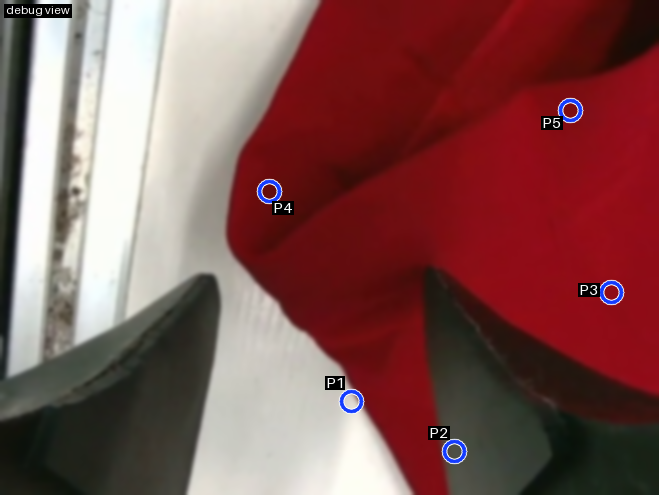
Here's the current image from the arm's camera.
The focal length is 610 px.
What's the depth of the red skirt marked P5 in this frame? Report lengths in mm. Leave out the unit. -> 157
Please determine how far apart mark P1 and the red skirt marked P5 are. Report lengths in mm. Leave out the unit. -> 115
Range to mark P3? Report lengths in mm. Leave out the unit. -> 190
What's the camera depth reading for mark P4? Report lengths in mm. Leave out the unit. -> 166
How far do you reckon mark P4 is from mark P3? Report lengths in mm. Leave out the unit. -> 111
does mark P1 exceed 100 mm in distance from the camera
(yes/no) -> Yes.
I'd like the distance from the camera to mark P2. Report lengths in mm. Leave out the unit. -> 109
